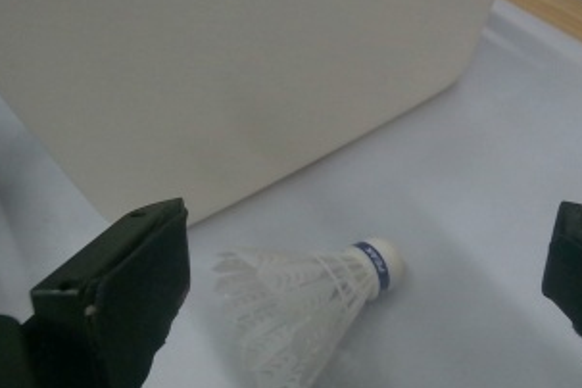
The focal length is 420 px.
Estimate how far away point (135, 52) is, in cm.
12.3
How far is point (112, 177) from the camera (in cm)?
16.2
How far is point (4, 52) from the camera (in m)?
0.11
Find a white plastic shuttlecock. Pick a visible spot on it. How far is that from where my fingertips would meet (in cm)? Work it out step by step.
Where the fingertips would meet: pixel (356, 223), depth ≈ 11.2 cm
White plastic shuttlecock: pixel (298, 294), depth ≈ 14.6 cm
Forward = object depth - fingertip depth = 14.6 - 11.2 = 3.4 cm
Right of the fingertips ≈ -1.8 cm
Down from the fingertips ≈ 2.7 cm
Straight-line distance = √(forward² + right² + down²) = √(3.4² + (-1.8)² + 2.7²) = 4.7 cm
